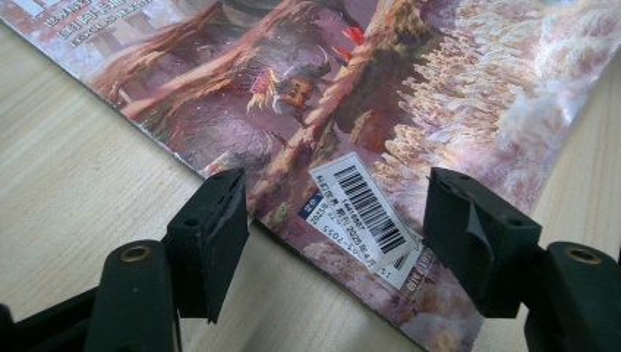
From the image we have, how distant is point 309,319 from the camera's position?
9.7 cm

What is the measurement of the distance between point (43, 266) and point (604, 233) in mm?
193

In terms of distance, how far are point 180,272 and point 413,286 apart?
0.239ft

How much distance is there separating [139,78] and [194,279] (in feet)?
0.328

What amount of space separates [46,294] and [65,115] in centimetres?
6.9

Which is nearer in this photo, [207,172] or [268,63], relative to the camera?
[207,172]

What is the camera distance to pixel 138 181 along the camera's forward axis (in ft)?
0.374

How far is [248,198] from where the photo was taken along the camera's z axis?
0.111 metres

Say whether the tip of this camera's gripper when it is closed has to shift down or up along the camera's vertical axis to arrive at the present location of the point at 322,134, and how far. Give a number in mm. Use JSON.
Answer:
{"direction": "up", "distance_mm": 24}

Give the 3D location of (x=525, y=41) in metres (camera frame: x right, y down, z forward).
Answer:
(0.104, -0.065, 0.152)

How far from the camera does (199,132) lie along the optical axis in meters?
0.121

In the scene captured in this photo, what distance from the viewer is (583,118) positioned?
0.143m

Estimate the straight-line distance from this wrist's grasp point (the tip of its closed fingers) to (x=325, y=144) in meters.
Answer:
0.021

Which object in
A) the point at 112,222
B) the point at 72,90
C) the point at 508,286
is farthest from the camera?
the point at 72,90

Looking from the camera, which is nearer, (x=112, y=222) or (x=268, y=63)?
(x=112, y=222)

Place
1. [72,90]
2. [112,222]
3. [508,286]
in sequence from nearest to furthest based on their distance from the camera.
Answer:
1. [508,286]
2. [112,222]
3. [72,90]

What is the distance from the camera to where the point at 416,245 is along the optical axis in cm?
10.9

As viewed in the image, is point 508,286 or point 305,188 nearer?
point 508,286

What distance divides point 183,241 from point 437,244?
6.7 cm

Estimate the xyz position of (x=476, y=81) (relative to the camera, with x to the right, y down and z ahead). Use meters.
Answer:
(0.073, -0.042, 0.140)

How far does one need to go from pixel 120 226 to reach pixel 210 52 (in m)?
0.079

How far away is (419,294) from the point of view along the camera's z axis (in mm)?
102

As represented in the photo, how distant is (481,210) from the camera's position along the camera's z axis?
71 millimetres

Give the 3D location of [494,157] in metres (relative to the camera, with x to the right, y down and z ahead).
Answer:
(0.074, -0.007, 0.127)

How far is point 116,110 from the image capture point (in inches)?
5.01

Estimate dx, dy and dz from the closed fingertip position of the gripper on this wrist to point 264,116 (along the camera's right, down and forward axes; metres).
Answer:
(-0.028, -0.031, 0.011)

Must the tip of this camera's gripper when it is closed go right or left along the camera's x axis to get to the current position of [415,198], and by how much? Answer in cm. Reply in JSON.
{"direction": "right", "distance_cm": 2.9}
